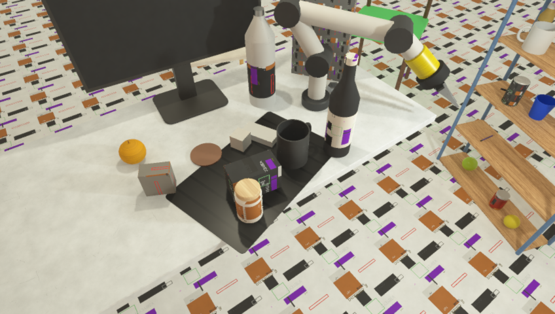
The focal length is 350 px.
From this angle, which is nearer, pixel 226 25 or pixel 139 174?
pixel 139 174

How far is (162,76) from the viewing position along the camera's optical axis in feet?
8.541

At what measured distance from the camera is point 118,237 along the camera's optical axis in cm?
81.6

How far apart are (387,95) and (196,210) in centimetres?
74.7

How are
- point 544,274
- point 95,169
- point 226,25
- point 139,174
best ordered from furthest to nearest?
1. point 544,274
2. point 226,25
3. point 95,169
4. point 139,174

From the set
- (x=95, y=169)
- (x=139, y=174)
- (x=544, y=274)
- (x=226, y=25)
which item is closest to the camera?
(x=139, y=174)

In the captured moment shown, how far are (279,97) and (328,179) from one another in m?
0.381

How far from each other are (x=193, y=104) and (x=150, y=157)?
0.246 metres

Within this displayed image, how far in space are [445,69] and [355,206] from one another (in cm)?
98.0

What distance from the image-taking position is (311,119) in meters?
1.107

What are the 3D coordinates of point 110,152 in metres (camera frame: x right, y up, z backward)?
(-0.484, 0.012, -1.008)

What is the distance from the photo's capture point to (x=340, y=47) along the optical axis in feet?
3.789

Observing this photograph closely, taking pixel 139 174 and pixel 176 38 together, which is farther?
pixel 176 38

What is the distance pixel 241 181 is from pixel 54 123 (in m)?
2.003

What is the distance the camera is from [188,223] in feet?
2.765

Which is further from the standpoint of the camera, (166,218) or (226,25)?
(226,25)

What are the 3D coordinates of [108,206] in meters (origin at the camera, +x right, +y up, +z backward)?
(-0.428, -0.125, -0.878)

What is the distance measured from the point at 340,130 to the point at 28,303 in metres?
0.795

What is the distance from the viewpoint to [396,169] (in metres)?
1.964

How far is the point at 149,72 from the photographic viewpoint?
102.8 cm

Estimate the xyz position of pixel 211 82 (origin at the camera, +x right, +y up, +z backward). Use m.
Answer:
(-0.234, 0.266, -1.233)

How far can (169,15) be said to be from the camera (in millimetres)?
952

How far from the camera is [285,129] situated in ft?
3.146
